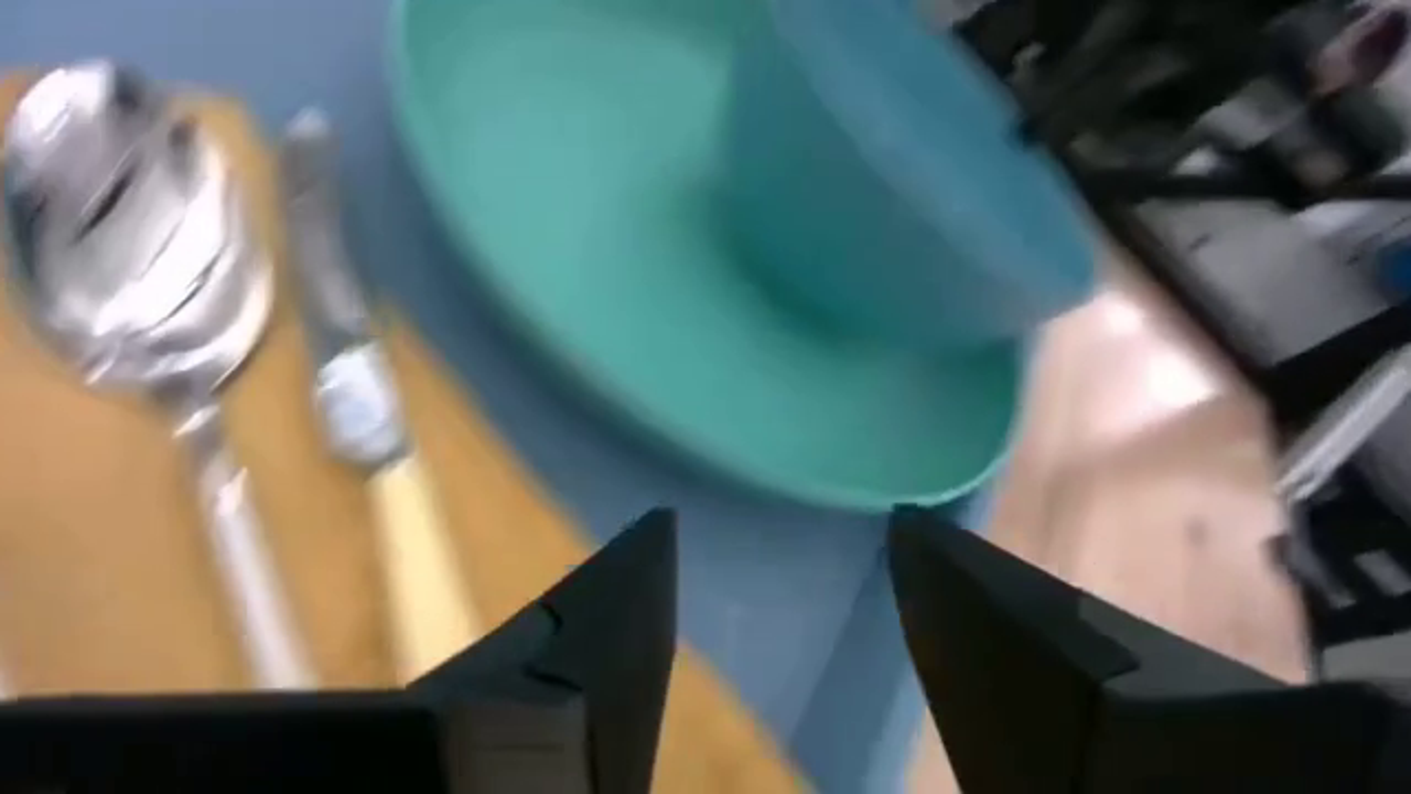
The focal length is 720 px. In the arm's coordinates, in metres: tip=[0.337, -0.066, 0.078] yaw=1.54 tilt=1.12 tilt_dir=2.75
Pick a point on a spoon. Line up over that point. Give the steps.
Spoon: pixel (144, 279)
Spot straight below the gripper: (549, 663)
Error right in the image ≈ -0.104 m
Error up in the image ≈ 0.059 m
Image right, in the arm's axes = (cos(yaw), sin(yaw)) = (cos(1.54), sin(1.54)) = (0.031, 1.000)
Image up, in the arm's axes = (-sin(yaw), cos(yaw)) = (-1.000, 0.031)
Move = error right × image right + error up × image up = -0.104 × (0.031, 1.000) + 0.059 × (-1.000, 0.031) = (-0.062, -0.102) m
New position = tip + move = (0.337, -0.066) + (-0.062, -0.102) = (0.275, -0.168) m
Distance to move = √((-0.062)² + (-0.102)²) = 0.119 m
Lined up before the move (within 0.02 m)? 0.119 ≥ 0.02, so no
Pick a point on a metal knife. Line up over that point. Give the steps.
Metal knife: pixel (433, 616)
Spot straight below the gripper: (549, 663)
Error right in the image ≈ -0.029 m
Error up in the image ≈ 0.003 m
Image right, in the arm's axes = (cos(yaw), sin(yaw)) = (cos(1.54), sin(1.54)) = (0.031, 1.000)
Image up, in the arm's axes = (-sin(yaw), cos(yaw)) = (-1.000, 0.031)
Move = error right × image right + error up × image up = -0.029 × (0.031, 1.000) + 0.003 × (-1.000, 0.031) = (-0.004, -0.029) m
New position = tip + move = (0.337, -0.066) + (-0.004, -0.029) = (0.333, -0.095) m
Distance to move = √((-0.004)² + (-0.029)²) = 0.029 m
Lined up before the move (within 0.02 m)? 0.029 ≥ 0.02, so no
